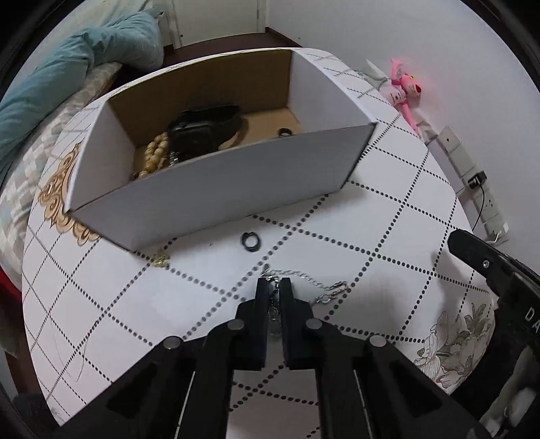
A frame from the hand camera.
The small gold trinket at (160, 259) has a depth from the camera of 134 mm.
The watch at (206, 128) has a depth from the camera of 138 mm.
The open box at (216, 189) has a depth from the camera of 106 mm.
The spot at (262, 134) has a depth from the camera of 178 mm.
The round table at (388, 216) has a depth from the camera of 153 mm.
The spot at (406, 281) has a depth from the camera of 134 mm.
